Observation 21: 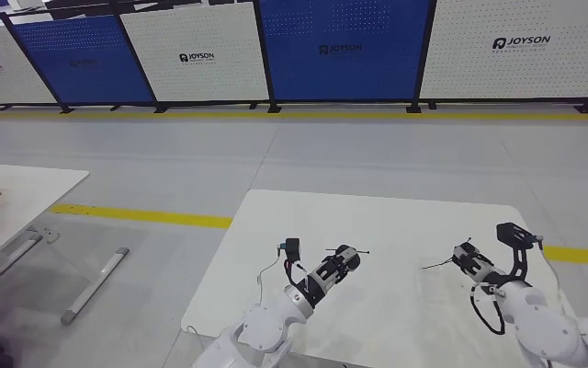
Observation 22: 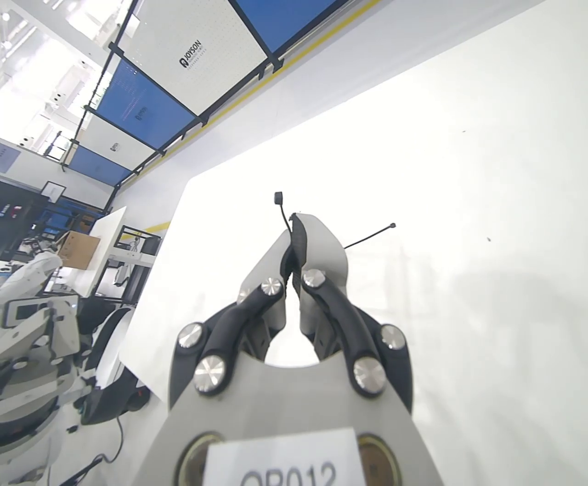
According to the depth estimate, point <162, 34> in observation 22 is 185 cm from the camera.
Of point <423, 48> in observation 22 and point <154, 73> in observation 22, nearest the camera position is point <423, 48> in observation 22.
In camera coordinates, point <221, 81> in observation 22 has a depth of 215 cm.
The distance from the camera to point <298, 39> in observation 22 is 179 cm.
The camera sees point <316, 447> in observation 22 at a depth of 4 cm.
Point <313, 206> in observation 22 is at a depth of 35 cm.
